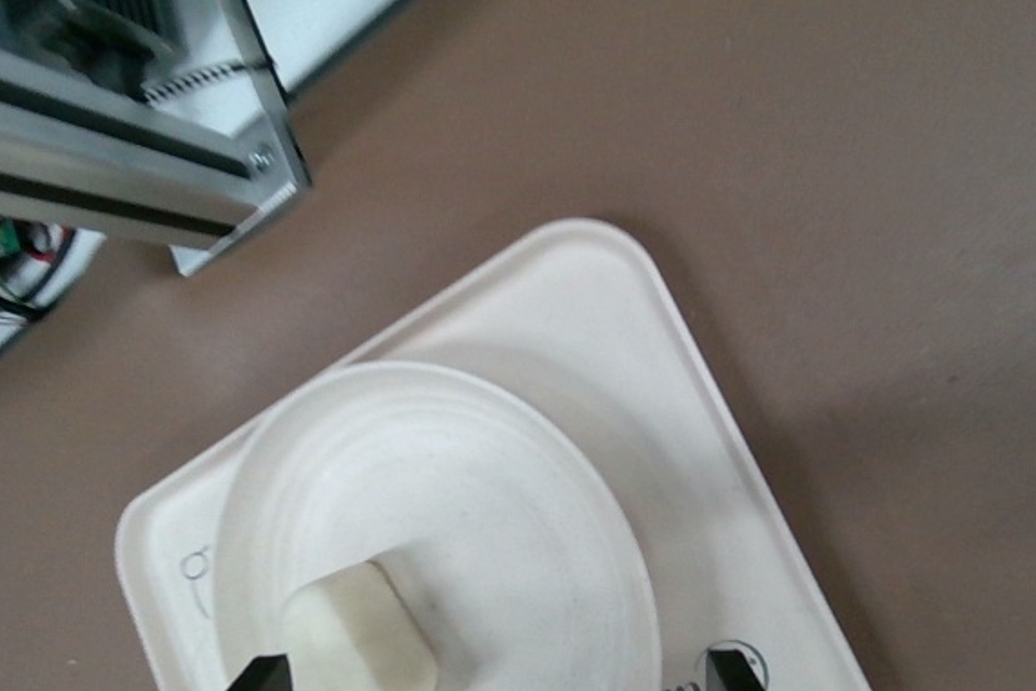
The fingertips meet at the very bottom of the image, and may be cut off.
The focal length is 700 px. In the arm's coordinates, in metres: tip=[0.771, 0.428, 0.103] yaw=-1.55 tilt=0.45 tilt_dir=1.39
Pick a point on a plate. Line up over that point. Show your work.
Plate: pixel (561, 514)
Spot straight below the gripper: (628, 567)
Gap right in the image ≈ -0.025 m
Gap up in the image ≈ 0.018 m
Image right, in the arm's axes = (cos(yaw), sin(yaw)) = (cos(-1.55), sin(-1.55)) = (0.021, -1.000)
Image up, in the arm's axes = (-sin(yaw), cos(yaw)) = (1.000, 0.021)
Move = gap right · image right + gap up · image up = -0.025 · (0.021, -1.000) + 0.018 · (1.000, 0.021) = (0.017, 0.025) m
New position = tip + move = (0.771, 0.428) + (0.017, 0.025) = (0.788, 0.453) m
Distance to move = √(0.017² + 0.025²) = 0.030 m
Lined up to begin with (within 0.02 m)? 0.030 ≥ 0.02, so no
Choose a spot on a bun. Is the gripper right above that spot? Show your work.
Bun: pixel (371, 642)
Spot straight below the gripper: (628, 567)
Gap right in the image ≈ -0.094 m
Gap up in the image ≈ -0.032 m
Image right, in the arm's axes = (cos(yaw), sin(yaw)) = (cos(-1.55), sin(-1.55)) = (0.021, -1.000)
Image up, in the arm's axes = (-sin(yaw), cos(yaw)) = (1.000, 0.021)
Move = gap right · image right + gap up · image up = -0.094 · (0.021, -1.000) + (-0.032) · (1.000, 0.021) = (-0.034, 0.093) m
New position = tip + move = (0.771, 0.428) + (-0.034, 0.093) = (0.737, 0.521) m
Distance to move = √((-0.034)² + 0.093²) = 0.099 m
Lined up (within 0.02 m)? 0.099 ≥ 0.02, so no
